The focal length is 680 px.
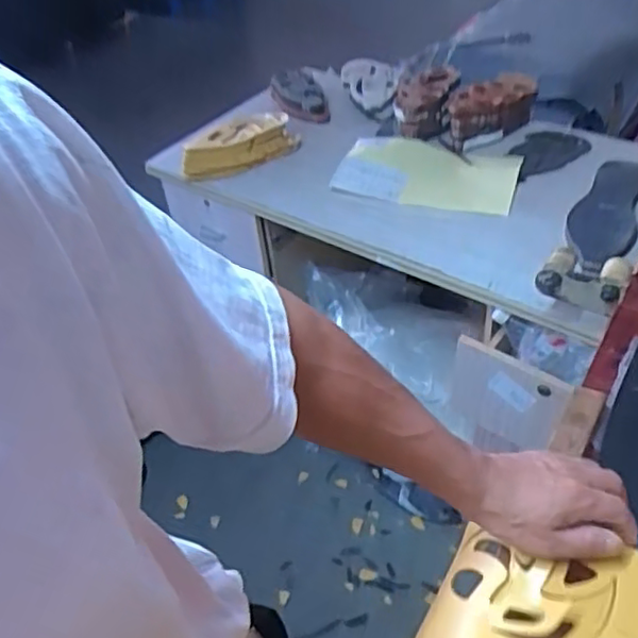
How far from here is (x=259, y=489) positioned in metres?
1.799

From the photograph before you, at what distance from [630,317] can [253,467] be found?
1260 mm

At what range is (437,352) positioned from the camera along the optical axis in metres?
1.580

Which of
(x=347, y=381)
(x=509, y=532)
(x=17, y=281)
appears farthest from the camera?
(x=509, y=532)

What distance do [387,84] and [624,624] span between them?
4.597 feet

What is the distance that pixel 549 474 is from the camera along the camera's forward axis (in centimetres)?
56.3

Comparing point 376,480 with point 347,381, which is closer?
point 347,381

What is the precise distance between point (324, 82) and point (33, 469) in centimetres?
166.2

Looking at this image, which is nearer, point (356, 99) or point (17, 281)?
point (17, 281)

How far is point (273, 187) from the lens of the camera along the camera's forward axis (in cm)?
142.3

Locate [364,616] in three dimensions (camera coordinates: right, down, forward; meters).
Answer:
(0.100, 0.659, 1.501)

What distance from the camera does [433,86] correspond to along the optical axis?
5.003ft

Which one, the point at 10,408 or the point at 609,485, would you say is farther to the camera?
the point at 609,485

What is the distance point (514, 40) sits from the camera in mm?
2241

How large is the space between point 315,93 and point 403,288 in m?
0.538

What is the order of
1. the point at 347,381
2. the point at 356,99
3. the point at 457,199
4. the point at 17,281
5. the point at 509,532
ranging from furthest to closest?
1. the point at 356,99
2. the point at 457,199
3. the point at 509,532
4. the point at 347,381
5. the point at 17,281

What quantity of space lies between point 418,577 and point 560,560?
1.059 metres

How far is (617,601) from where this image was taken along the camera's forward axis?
0.551 meters

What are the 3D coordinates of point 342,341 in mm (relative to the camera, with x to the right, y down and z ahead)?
(17, 16, 482)

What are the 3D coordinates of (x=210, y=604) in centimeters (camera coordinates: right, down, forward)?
(-8.3, 21.8, 51.7)

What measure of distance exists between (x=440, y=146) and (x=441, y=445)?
43.53 inches

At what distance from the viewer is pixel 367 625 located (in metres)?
1.481

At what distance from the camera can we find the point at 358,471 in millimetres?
1760
